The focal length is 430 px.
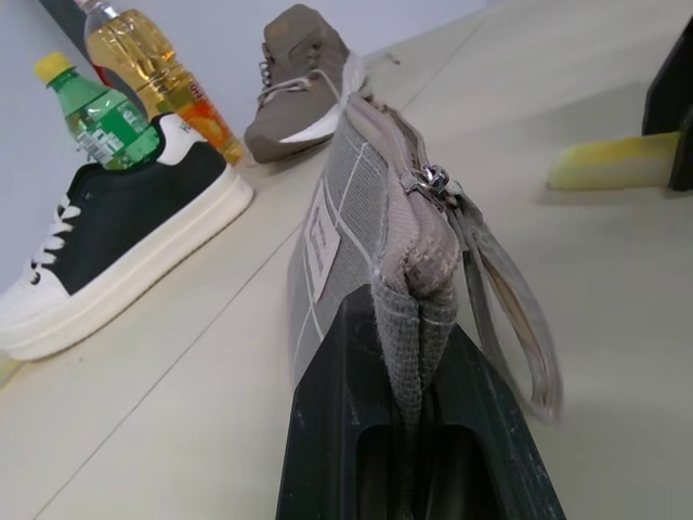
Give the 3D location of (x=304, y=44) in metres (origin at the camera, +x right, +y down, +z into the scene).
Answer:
(-0.048, -0.251, 0.489)

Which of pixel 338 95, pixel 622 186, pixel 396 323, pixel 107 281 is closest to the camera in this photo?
pixel 396 323

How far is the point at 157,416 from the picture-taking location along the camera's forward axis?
231 millimetres

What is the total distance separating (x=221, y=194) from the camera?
40.0 cm

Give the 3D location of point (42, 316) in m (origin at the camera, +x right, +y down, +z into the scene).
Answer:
(-0.249, 0.044, 0.347)

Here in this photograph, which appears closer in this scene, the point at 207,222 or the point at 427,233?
the point at 427,233

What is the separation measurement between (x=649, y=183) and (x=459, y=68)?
29.6 centimetres

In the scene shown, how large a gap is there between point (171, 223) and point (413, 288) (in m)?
0.36

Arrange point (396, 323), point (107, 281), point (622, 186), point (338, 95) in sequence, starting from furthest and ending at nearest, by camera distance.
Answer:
point (338, 95) > point (107, 281) > point (622, 186) > point (396, 323)

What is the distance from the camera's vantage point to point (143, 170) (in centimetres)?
36.7

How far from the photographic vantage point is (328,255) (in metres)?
0.14

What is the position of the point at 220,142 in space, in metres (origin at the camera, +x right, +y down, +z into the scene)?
(-0.168, -0.161, 0.569)

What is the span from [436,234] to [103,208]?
1.195 ft

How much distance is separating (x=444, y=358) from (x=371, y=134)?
77 millimetres

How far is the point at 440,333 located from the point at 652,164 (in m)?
0.18

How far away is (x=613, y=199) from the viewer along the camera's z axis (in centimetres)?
19.0

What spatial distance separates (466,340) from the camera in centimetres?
7.0

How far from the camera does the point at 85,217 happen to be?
0.35 metres

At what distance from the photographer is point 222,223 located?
15.81 inches

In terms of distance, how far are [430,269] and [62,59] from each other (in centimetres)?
41.5

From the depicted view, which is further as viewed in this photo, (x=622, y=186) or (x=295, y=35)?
(x=295, y=35)

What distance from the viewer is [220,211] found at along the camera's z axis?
39.9 cm

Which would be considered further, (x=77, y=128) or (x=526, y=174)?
(x=77, y=128)
